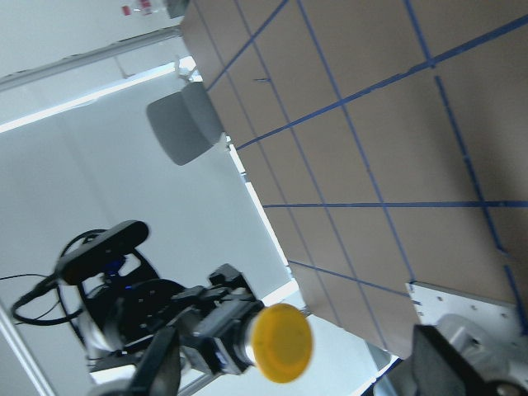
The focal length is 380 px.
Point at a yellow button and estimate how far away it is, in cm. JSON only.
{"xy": [281, 334], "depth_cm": 26.5}
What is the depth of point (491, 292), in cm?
69.0
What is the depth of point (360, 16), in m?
0.66
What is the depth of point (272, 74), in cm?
99.0
